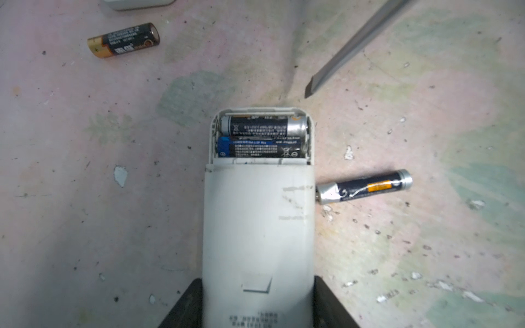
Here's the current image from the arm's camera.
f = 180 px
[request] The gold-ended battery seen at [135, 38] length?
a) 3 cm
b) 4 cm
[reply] b) 4 cm
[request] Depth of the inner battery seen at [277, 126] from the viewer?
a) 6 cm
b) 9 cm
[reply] b) 9 cm
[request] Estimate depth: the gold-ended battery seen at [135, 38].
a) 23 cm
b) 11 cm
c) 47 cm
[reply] b) 11 cm
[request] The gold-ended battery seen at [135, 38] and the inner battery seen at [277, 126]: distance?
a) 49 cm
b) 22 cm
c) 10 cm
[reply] c) 10 cm
